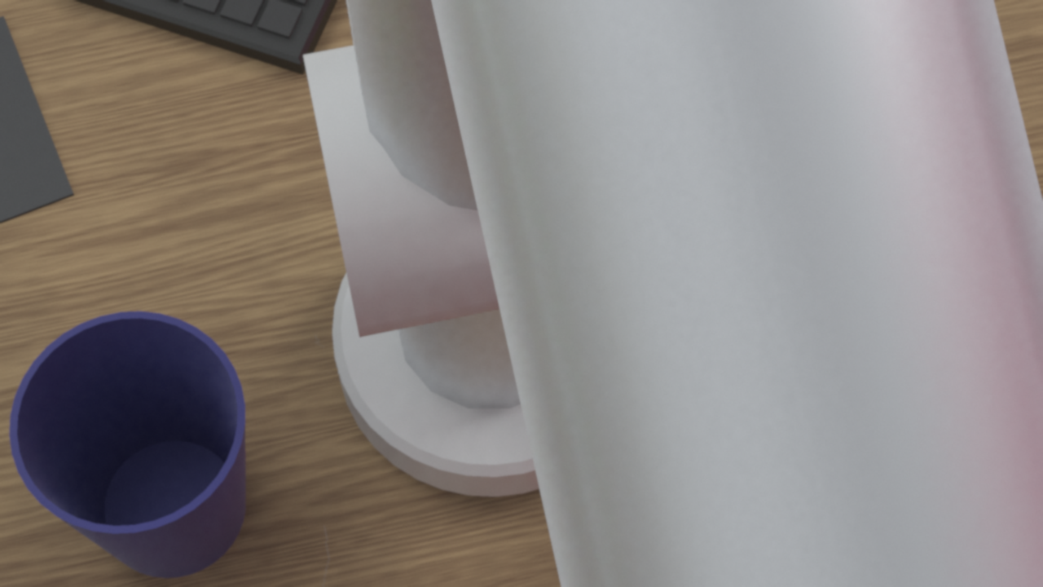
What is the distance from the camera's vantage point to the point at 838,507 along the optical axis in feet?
0.871

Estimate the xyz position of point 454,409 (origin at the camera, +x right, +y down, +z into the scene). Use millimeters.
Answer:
(-28, 49, 889)

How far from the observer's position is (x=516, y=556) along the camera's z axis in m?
0.900

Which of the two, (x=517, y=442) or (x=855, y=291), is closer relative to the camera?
(x=855, y=291)

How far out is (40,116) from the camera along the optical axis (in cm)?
98.1

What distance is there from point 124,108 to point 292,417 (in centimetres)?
17.6

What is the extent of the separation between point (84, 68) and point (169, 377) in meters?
0.200

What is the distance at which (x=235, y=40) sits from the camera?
98.4 centimetres

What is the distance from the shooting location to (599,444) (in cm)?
28.1

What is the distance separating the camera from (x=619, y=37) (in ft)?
0.902

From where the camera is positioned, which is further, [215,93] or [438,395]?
[215,93]

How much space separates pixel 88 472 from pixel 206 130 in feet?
0.599

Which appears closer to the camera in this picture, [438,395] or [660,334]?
[660,334]

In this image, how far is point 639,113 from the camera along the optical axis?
0.274m

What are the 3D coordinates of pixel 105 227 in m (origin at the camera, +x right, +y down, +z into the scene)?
(-0.190, -0.030, 0.961)

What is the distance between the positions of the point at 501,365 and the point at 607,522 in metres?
0.561

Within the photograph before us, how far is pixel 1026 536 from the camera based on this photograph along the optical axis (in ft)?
0.889
